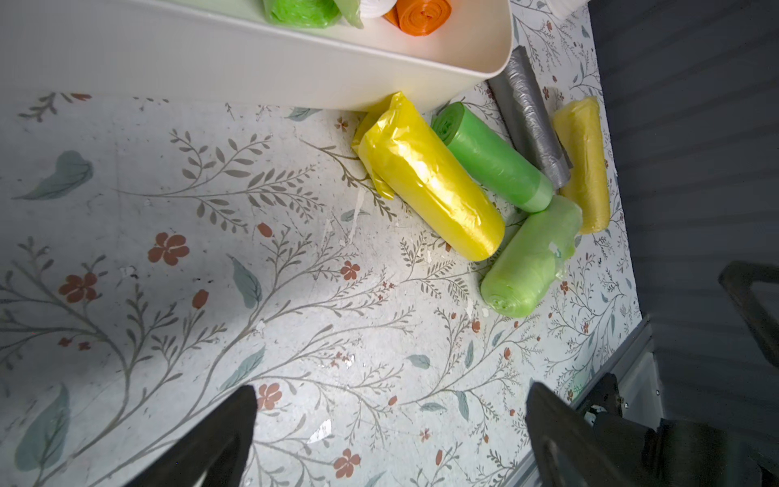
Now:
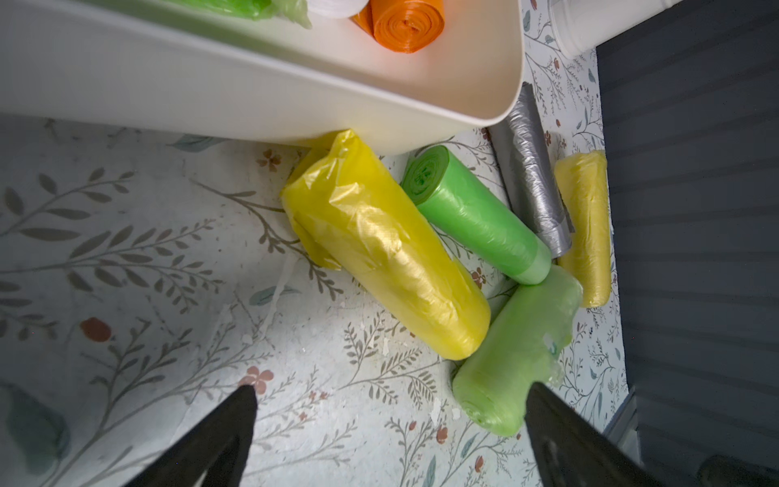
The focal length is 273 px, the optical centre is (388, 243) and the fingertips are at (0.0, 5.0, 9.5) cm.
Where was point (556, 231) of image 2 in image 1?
[555, 166]
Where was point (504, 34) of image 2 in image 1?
[496, 6]
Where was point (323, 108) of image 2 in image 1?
[380, 77]
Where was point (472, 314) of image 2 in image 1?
[490, 222]
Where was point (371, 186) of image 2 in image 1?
[416, 128]
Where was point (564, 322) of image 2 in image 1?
[567, 235]
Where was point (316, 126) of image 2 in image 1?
[376, 92]
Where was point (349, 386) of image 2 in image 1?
[407, 281]
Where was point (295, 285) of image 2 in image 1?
[366, 209]
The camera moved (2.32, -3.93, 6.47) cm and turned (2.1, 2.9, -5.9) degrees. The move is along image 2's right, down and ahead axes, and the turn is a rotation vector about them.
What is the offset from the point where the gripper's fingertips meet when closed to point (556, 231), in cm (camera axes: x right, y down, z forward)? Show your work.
In image 1: (555, 166)
Lens distortion: small, but non-square pixels can throw off triangulation
Depth by eye ~ 24.5 cm
Right of the camera = (x - centre x) * depth / focal length = (556 - 388) * 24.5 / 273 = 15.1 cm
Down from the camera = (y - centre y) * depth / focal length = (231 - 243) * 24.5 / 273 = -1.1 cm
Offset = (right, down, depth) - fingertips = (15.1, -1.1, 24.5) - (0.0, 5.0, 9.5) = (15.1, -6.1, 15.0) cm
Is that point where the fingertips would close? no
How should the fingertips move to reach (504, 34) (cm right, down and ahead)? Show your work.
In image 1: (496, 6)
Lens distortion: small
Corrected for the turn = (496, 6) rotated by (-2.1, -2.9, 5.9) degrees = (499, 38)
Disparity in x = 499 - 504 = -5 px, too small to triangulate
Depth by eye ~ 14.3 cm
Right of the camera ~ 6.1 cm
Down from the camera ~ -10.2 cm
Offset = (right, down, depth) - fingertips = (6.1, -10.2, 14.3) - (0.0, 5.0, 9.5) = (6.1, -15.2, 4.8) cm
Is that point where the fingertips would close? no
